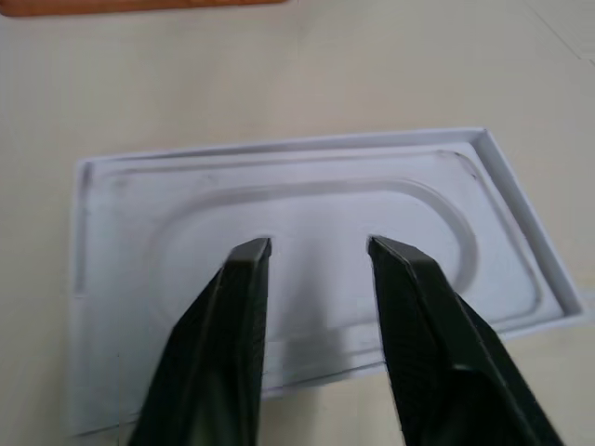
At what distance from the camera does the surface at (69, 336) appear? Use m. It's 0.123 m away.
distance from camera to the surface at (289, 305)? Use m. 0.132 m or so.
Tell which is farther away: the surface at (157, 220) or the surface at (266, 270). the surface at (157, 220)
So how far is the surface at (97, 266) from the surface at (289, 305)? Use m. I get 0.074 m.
